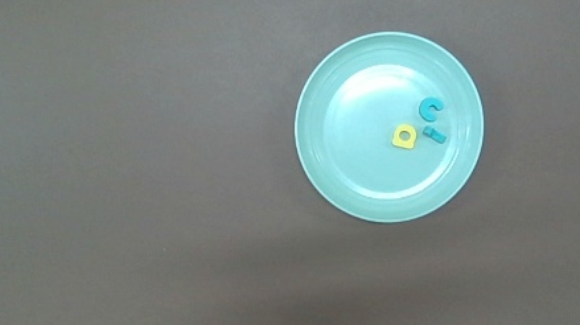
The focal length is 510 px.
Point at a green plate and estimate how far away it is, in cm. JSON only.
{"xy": [385, 81], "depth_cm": 54.4}
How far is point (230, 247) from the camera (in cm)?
58.1
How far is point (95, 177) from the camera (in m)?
0.57
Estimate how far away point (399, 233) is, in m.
0.58
